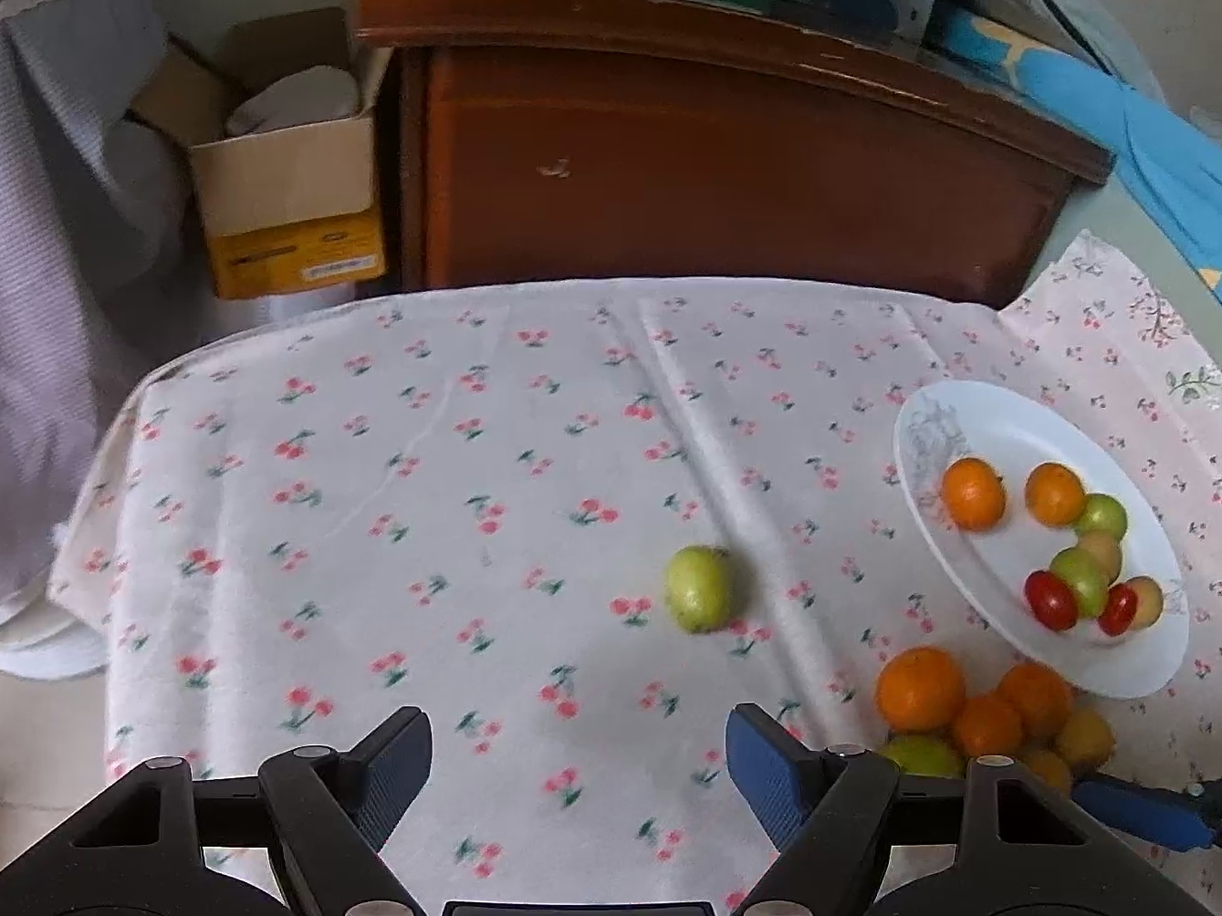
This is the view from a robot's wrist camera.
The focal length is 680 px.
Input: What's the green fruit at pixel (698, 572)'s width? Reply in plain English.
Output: The true width of the green fruit at pixel (698, 572) is 2.4 cm.
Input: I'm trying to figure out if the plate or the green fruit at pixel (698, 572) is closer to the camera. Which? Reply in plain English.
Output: Between the plate and the green fruit at pixel (698, 572), the one closer to the camera is the green fruit.
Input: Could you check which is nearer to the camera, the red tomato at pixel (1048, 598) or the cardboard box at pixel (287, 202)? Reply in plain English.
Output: Looking at the red tomato at pixel (1048, 598) and the cardboard box at pixel (287, 202), what sits nearer the lens is the red tomato.
